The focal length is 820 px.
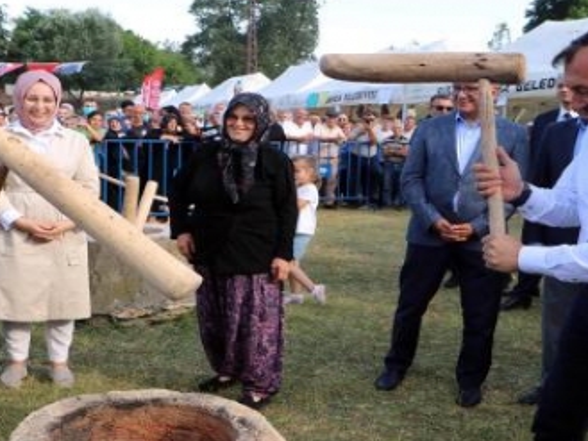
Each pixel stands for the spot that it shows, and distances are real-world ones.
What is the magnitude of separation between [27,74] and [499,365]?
141 inches

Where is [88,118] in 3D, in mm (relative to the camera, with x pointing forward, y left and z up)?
(12038, 3035, 1504)

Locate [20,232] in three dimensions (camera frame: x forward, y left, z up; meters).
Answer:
(4.65, 1.56, -0.07)

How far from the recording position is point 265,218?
4.59m

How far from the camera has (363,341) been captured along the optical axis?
6.11 m

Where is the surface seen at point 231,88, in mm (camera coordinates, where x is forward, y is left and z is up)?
(25014, 1910, 4028)

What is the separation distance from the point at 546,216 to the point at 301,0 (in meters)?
49.3

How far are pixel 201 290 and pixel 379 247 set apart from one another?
5855 millimetres

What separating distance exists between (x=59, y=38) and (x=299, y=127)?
42.6 m

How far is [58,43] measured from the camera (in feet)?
173

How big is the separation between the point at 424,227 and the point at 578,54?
2268 millimetres

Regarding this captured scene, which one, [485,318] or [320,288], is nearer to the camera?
[485,318]

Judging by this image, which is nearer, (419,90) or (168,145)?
(168,145)

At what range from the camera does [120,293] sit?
248 inches

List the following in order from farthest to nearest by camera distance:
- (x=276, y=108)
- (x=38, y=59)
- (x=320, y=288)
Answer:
(x=38, y=59)
(x=276, y=108)
(x=320, y=288)

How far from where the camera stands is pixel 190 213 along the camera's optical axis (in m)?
4.74

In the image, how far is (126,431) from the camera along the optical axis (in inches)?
119

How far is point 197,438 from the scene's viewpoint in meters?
2.97

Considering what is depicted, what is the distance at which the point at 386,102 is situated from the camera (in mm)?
17618

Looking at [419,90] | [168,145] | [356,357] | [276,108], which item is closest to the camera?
[356,357]

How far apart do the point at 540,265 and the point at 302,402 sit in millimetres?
2364

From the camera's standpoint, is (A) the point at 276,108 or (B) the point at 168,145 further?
(A) the point at 276,108

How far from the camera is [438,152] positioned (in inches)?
187
